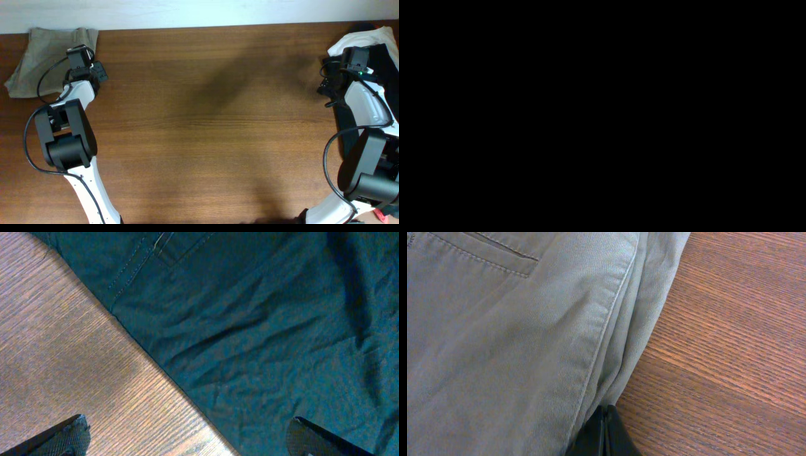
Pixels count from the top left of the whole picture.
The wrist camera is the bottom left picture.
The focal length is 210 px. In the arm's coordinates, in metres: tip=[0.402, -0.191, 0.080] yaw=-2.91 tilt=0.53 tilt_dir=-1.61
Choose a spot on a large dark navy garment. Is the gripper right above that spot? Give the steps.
Large dark navy garment: pixel (275, 330)
Spot straight below the gripper: (171, 397)
Gap right in the picture ~ 0.101 m
Gap up in the picture ~ 0.062 m
Picture right, in the arm's axes = (cos(yaw), sin(yaw)) = (cos(-2.91), sin(-2.91)) = (-0.973, -0.230)
Picture up, in the arm's axes = (-sin(yaw), cos(yaw)) = (0.230, -0.973)
Move = gap right * picture right + gap up * picture up = 0.101 * (-0.973, -0.230) + 0.062 * (0.230, -0.973) = (-0.084, -0.084) m
Target = tip + move = (0.402, -0.191) + (-0.084, -0.084) = (0.318, -0.275) m
Length of the move = sqrt((-0.084)**2 + (-0.084)**2) = 0.119 m
Lined up (within 0.02 m)? 0.119 >= 0.02, so no
